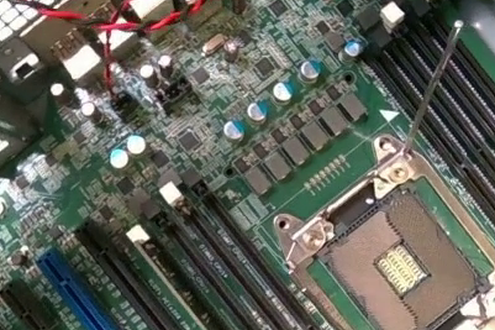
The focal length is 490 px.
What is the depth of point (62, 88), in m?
0.200
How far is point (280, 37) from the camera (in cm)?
21.2
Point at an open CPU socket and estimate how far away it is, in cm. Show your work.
Pixel: (405, 270)
Edge pixels: (333, 326), (472, 215)
Size in the image = √((472 - 333)² + (326 - 215)²) = 178 px
Physical size ≈ 7.8 cm
Distance = focal length · physical size / size in the image = 490 · 7.8 / 178 = 21.5 cm
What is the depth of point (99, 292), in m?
0.212
